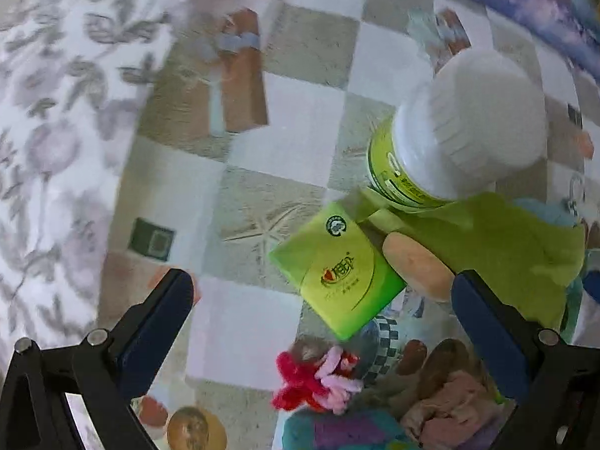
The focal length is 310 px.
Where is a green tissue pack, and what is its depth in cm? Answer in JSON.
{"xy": [340, 273], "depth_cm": 15.2}
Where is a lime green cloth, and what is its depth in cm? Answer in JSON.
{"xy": [527, 259], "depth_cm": 16.1}
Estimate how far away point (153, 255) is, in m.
0.151
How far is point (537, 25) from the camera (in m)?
0.228
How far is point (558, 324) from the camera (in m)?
0.156
